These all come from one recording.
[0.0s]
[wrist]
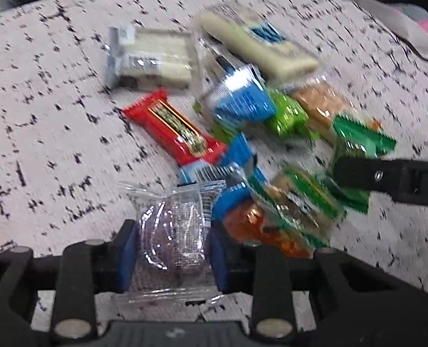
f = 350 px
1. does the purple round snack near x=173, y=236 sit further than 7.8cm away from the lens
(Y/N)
Y
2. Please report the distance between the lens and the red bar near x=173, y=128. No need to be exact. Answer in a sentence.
Judging by eye, the red bar near x=173, y=128 is 23cm from the camera.
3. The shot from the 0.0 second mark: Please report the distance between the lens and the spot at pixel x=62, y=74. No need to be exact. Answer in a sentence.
The range from the camera to the spot at pixel x=62, y=74 is 25cm.
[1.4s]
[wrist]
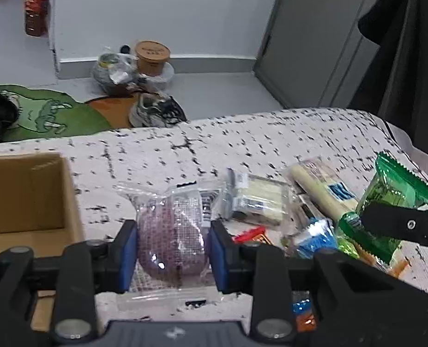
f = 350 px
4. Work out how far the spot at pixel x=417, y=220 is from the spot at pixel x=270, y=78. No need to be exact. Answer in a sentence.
The straight-line distance between the spot at pixel x=417, y=220 and the spot at pixel x=270, y=78 is 150cm.
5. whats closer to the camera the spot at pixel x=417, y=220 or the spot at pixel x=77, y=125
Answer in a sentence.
Checking the spot at pixel x=417, y=220 against the spot at pixel x=77, y=125, the one with less depth is the spot at pixel x=417, y=220.
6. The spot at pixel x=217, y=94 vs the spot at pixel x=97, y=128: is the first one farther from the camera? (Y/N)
Y
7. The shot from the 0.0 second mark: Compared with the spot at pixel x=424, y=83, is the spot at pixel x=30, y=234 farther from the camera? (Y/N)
N
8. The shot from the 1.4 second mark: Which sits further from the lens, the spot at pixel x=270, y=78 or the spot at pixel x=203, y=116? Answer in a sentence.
As for the spot at pixel x=203, y=116 and the spot at pixel x=270, y=78, the farther away is the spot at pixel x=270, y=78.
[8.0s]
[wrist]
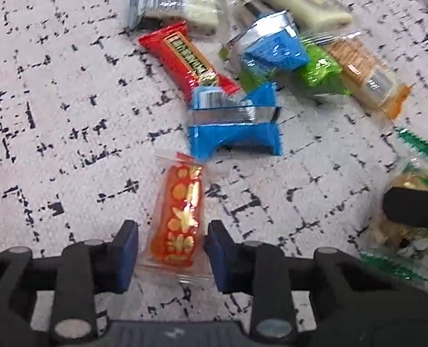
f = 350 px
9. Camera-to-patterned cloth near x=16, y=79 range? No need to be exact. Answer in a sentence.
From the lens, the patterned cloth near x=16, y=79 is about 19cm away.
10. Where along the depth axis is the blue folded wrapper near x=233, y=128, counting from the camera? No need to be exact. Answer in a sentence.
The blue folded wrapper near x=233, y=128 appears at a camera distance of 19cm.
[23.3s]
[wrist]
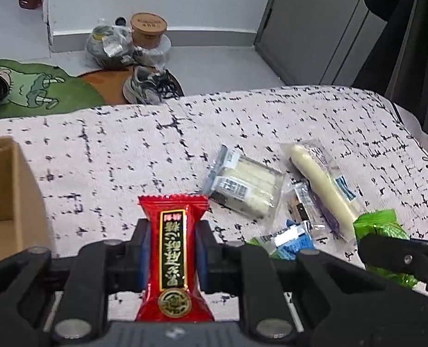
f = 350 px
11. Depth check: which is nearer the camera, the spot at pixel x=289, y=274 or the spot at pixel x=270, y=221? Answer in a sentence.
From the camera's viewpoint, the closer of the spot at pixel x=289, y=274 and the spot at pixel x=270, y=221 is the spot at pixel x=289, y=274.
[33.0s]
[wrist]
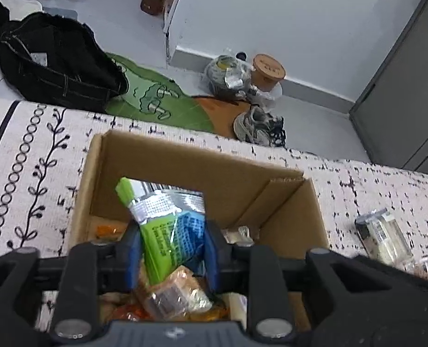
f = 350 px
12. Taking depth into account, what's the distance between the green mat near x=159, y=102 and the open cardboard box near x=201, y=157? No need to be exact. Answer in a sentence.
The distance of the green mat near x=159, y=102 from the open cardboard box near x=201, y=157 is about 94cm.
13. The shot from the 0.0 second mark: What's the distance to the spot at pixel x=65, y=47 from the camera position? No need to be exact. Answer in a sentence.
From where the picture was taken, the spot at pixel x=65, y=47 is about 26cm away.
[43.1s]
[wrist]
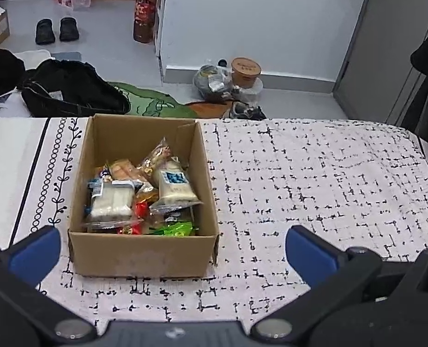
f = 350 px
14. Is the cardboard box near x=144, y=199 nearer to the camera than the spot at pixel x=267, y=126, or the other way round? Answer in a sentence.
Of the spot at pixel x=267, y=126 and the cardboard box near x=144, y=199, the lower depth value goes to the cardboard box near x=144, y=199.
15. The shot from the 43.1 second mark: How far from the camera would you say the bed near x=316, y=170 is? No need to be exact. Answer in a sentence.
The z-distance from the camera to the bed near x=316, y=170 is 59cm.
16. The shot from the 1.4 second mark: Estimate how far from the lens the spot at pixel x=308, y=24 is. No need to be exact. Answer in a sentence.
Measured from the camera, the spot at pixel x=308, y=24 is 128cm away.
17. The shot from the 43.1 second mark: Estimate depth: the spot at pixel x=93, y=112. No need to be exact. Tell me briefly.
The depth at the spot at pixel x=93, y=112 is 111cm.
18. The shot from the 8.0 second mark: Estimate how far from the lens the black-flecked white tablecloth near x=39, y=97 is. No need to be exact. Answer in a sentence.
The black-flecked white tablecloth near x=39, y=97 lies at roughly 19cm from the camera.
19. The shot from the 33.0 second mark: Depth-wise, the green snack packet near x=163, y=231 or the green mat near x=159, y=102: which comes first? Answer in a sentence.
Between the green snack packet near x=163, y=231 and the green mat near x=159, y=102, the one that comes first in depth is the green snack packet.
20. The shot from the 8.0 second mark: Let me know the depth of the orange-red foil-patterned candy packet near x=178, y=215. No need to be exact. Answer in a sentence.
The camera sees the orange-red foil-patterned candy packet near x=178, y=215 at a depth of 15cm.
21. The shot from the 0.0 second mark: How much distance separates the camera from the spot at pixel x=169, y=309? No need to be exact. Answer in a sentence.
The distance between the lens and the spot at pixel x=169, y=309 is 18cm.
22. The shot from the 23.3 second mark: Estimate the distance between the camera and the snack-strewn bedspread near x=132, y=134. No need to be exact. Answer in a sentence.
From the lens, the snack-strewn bedspread near x=132, y=134 is about 35cm away.
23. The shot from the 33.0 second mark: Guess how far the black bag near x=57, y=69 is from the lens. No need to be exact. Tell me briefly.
The black bag near x=57, y=69 is at a depth of 78cm.
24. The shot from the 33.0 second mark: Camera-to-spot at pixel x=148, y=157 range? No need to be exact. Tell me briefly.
The depth of the spot at pixel x=148, y=157 is 23cm.
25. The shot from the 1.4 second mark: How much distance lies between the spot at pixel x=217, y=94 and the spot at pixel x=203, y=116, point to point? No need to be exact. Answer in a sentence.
The Euclidean distance from the spot at pixel x=217, y=94 to the spot at pixel x=203, y=116 measures 18cm.
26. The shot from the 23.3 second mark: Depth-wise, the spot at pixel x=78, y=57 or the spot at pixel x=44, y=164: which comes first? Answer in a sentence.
Comparing how far the spot at pixel x=78, y=57 and the spot at pixel x=44, y=164 are from the camera, the nearer is the spot at pixel x=44, y=164.
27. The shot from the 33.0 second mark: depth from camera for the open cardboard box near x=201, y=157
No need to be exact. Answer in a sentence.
The open cardboard box near x=201, y=157 is at a depth of 23cm.
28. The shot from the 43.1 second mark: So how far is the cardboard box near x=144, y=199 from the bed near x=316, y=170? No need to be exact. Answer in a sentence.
The distance of the cardboard box near x=144, y=199 from the bed near x=316, y=170 is about 31cm.
